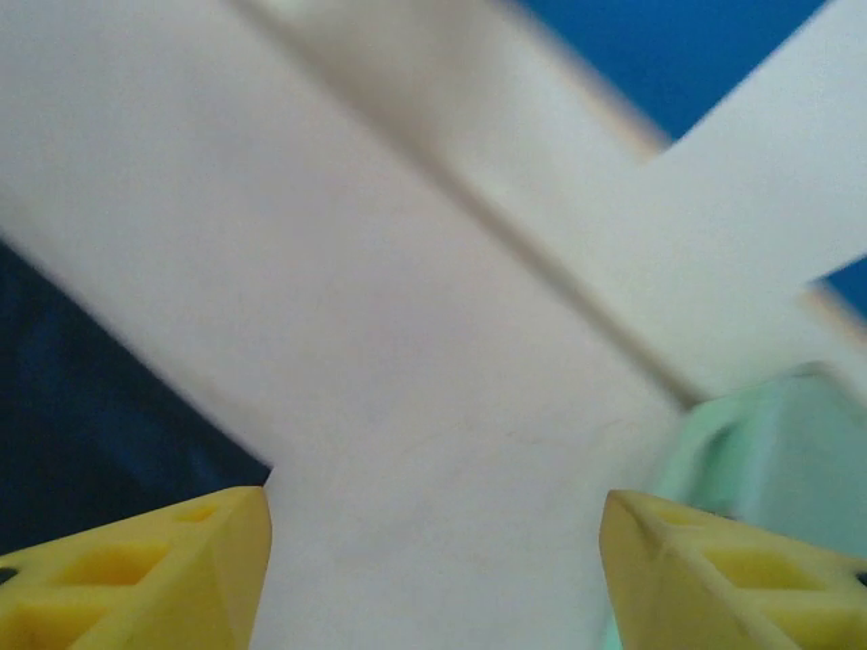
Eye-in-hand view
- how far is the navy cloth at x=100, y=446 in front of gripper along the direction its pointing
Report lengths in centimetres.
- 12.5 cm
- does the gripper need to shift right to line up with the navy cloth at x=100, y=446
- no
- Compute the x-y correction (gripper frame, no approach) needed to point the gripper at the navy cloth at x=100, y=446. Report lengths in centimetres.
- left 15.7 cm and down 8.9 cm
